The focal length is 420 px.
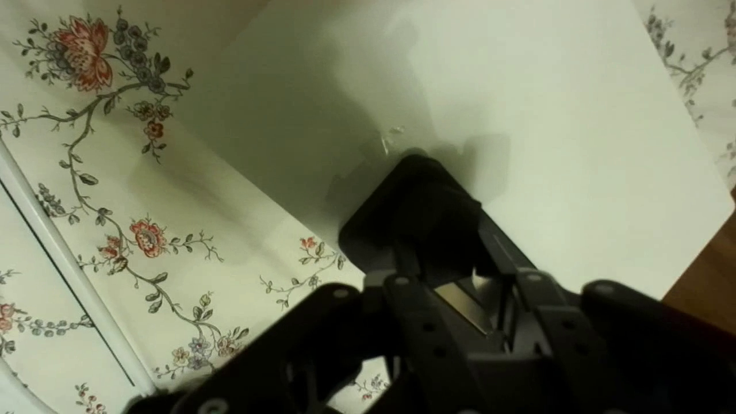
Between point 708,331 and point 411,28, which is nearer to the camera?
point 708,331

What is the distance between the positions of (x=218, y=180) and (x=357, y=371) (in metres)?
0.186

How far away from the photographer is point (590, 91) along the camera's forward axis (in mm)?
212

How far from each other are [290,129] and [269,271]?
135 mm

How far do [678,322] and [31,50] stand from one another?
30.9 centimetres

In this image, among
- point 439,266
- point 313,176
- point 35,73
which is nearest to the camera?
point 439,266

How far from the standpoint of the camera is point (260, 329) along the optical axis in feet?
1.022

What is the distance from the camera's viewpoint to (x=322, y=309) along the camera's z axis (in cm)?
11.1

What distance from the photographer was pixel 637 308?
0.111m

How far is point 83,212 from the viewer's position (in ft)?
0.851

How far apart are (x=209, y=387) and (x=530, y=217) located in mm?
186

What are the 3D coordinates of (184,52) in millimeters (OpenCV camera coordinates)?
(-108, -91, 242)

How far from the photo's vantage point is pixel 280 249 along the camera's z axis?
294 mm

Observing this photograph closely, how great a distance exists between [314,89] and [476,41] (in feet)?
0.258

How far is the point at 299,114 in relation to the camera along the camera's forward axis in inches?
7.62

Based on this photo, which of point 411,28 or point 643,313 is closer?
point 643,313

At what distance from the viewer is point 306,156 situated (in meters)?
0.200

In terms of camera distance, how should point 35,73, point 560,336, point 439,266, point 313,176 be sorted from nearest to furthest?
1. point 560,336
2. point 439,266
3. point 313,176
4. point 35,73

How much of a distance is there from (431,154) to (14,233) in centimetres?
25.4

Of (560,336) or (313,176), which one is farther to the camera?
(313,176)

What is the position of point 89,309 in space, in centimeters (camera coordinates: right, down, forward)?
(-18.8, 6.6, 28.1)

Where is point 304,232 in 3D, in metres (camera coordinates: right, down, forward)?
(-0.047, 0.015, 0.293)

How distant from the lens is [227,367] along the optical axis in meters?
0.092
